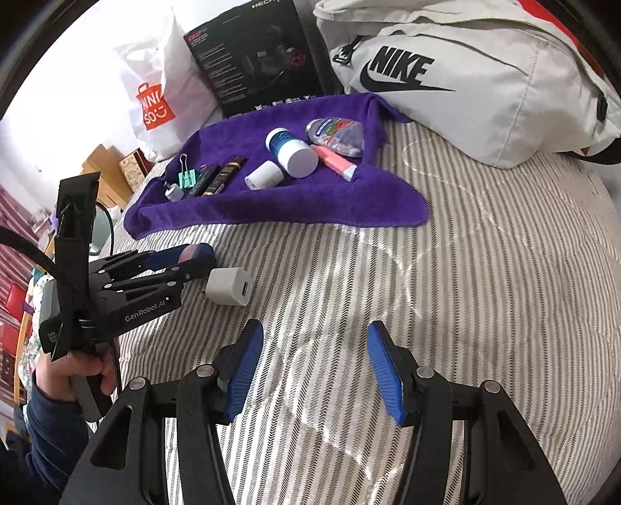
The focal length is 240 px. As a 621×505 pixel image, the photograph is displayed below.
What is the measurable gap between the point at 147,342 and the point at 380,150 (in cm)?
33.6

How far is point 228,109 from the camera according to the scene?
38.0cm

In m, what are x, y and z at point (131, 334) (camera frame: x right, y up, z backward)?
(-0.217, -0.083, -0.212)

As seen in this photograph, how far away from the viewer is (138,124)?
1.138 feet

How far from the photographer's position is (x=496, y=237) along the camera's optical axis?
157mm

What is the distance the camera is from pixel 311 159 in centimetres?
23.1

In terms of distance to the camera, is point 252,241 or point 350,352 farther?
point 252,241

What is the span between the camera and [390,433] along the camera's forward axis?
0.379ft

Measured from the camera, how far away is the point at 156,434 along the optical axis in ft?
0.16

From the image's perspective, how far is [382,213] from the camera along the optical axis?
0.597 ft

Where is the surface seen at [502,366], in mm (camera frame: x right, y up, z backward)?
(125, -69, -112)

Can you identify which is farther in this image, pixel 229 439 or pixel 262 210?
pixel 262 210

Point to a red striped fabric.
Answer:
(16, 228)

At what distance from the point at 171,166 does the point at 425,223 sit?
14.79 inches

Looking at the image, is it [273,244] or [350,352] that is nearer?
[350,352]

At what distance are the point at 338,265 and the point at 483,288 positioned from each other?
0.12 metres

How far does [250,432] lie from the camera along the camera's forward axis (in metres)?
0.14

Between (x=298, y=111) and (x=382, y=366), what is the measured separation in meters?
0.35
